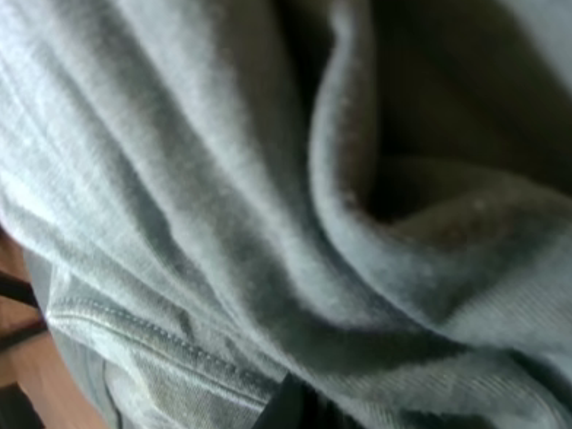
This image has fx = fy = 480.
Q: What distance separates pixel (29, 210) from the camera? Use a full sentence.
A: In camera coordinates, pixel (29, 210) has a depth of 13.9 centimeters.
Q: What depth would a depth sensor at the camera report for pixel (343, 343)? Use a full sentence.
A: Pixel (343, 343) appears at a camera distance of 7.6 centimeters.
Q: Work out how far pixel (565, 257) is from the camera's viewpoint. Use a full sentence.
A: From the lens, pixel (565, 257) is about 6.1 centimeters away.
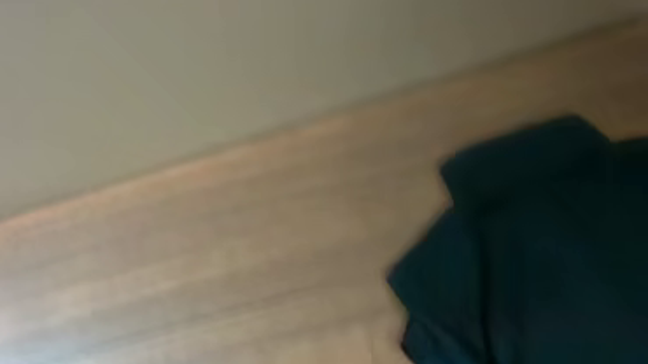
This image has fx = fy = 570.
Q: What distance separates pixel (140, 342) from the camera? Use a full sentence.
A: In camera coordinates, pixel (140, 342) has a depth of 59.9 centimeters.
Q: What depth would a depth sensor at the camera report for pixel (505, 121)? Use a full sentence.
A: Pixel (505, 121) appears at a camera distance of 68.5 centimeters.
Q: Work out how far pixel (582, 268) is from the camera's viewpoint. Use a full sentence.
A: From the lens, pixel (582, 268) is about 56.3 centimeters away.
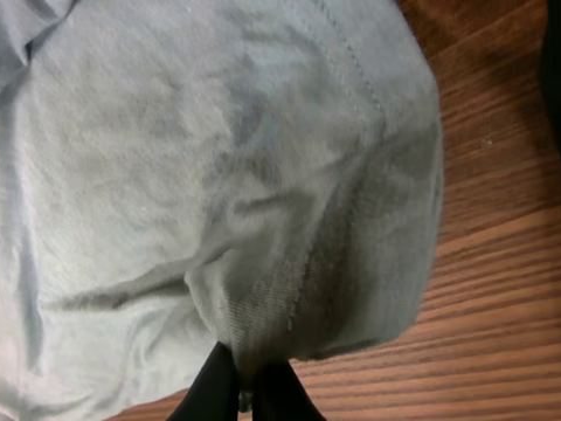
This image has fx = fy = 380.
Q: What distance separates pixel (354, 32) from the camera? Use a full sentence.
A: In camera coordinates, pixel (354, 32) has a depth of 10.8 centimeters.
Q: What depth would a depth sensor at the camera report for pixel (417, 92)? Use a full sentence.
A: Pixel (417, 92) appears at a camera distance of 11.1 centimeters.
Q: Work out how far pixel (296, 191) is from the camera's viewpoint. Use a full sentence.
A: From the lens, pixel (296, 191) is about 13.8 centimeters away.
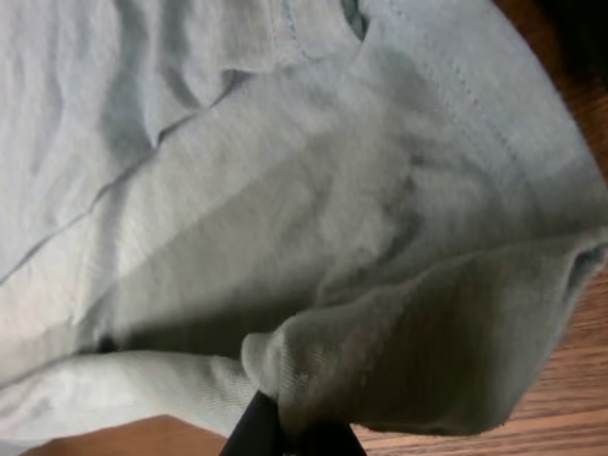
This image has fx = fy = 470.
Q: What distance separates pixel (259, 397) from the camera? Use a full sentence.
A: In camera coordinates, pixel (259, 397) has a depth of 8.0 centimeters.
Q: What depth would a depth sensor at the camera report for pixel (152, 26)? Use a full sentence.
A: Pixel (152, 26) appears at a camera distance of 16.2 centimeters.
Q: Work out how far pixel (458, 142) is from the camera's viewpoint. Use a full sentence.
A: From the lens, pixel (458, 142) is about 12.9 centimeters away.
